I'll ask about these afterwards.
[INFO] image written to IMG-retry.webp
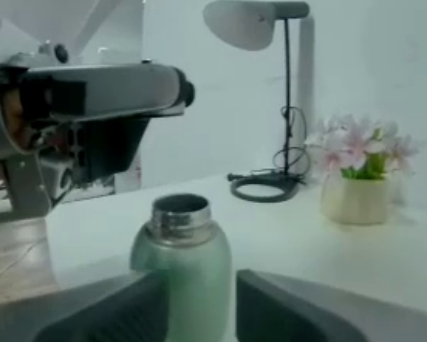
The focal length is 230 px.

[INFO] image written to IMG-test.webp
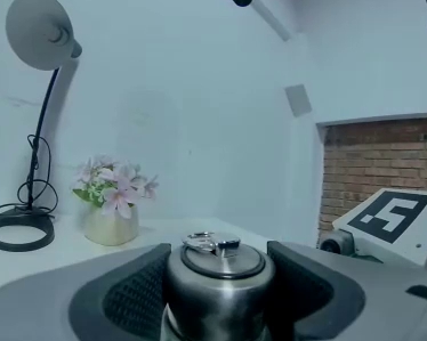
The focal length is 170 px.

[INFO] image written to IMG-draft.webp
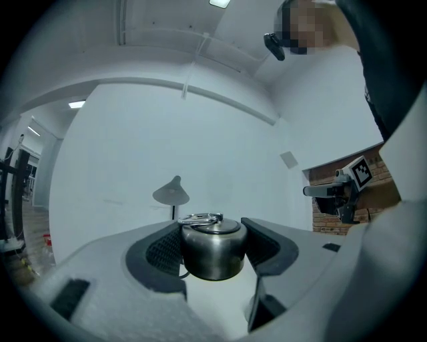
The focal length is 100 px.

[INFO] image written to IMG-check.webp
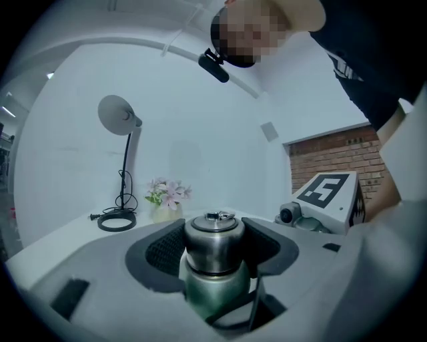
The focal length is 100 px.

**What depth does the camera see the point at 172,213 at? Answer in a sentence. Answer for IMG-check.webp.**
Relative to the camera, the point at 172,213 sits at a depth of 347 mm.

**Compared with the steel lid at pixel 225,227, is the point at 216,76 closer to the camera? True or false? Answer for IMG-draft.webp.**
false

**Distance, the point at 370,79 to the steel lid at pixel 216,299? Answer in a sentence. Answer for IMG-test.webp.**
From the point at 370,79 to the steel lid at pixel 216,299 it is 1461 mm.

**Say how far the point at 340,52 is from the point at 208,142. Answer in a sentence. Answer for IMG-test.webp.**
In the real scene, the point at 340,52 and the point at 208,142 are separated by 1306 mm, point to point.

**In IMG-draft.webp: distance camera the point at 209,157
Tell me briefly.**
The depth of the point at 209,157 is 761 mm.

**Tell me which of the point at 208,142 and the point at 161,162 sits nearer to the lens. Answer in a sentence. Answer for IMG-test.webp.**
Between the point at 208,142 and the point at 161,162, the one closer to the camera is the point at 161,162.

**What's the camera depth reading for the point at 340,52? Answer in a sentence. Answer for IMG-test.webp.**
Along the camera's viewing axis, the point at 340,52 is 961 mm out.

